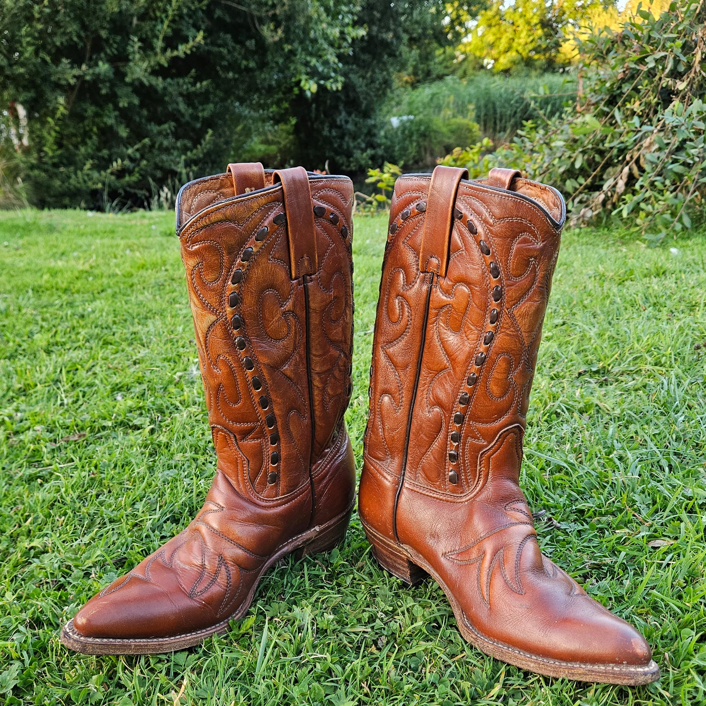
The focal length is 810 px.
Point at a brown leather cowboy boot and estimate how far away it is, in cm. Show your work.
Pixel: (475, 424)
Edges: (435, 171), (515, 664)
Size in the image = sqrt((515 - 435)**2 + (664 - 171)**2) = 499 px
True size ~ 35.0 cm
Depth = focal length * true size / size in the image = 810 * 35.0 / 499 = 56.8 cm
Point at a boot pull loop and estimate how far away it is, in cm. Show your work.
Pixel: (439, 218)
Edges: (431, 272), (448, 167)
Size in the image = sqrt((448 - 431)**2 + (272 - 167)**2) = 106 px
True size ~ 7.2 cm
Depth = focal length * true size / size in the image = 810 * 7.2 / 106 = 55.0 cm
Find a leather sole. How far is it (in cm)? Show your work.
Pixel: (492, 647)
Edges: (362, 526), (648, 683)
Size in the image = sqrt((648 - 362)**2 + (683 - 526)**2) = 326 px
True size ~ 21.7 cm
Depth = focal length * true size / size in the image = 810 * 21.7 / 326 = 53.9 cm
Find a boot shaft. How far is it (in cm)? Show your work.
Pixel: (270, 316)
Edges: (260, 167), (279, 497)
Size in the image = sqrt((279 - 260)**2 + (497 - 167)**2) = 331 px
True size ~ 23.5 cm
Depth = focal length * true size / size in the image = 810 * 23.5 / 331 = 57.5 cm
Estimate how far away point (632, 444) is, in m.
0.74
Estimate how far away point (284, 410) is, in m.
0.59
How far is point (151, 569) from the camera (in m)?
0.58
